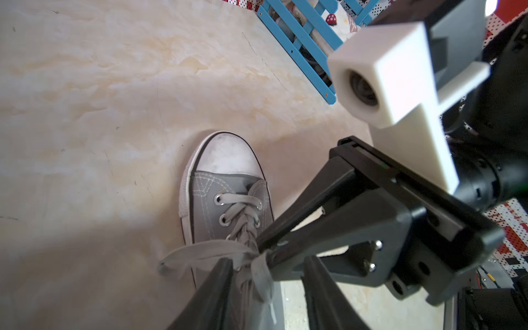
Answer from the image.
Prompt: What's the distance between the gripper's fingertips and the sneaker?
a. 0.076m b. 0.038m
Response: a

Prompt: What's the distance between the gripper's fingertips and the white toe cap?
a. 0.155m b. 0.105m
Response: b

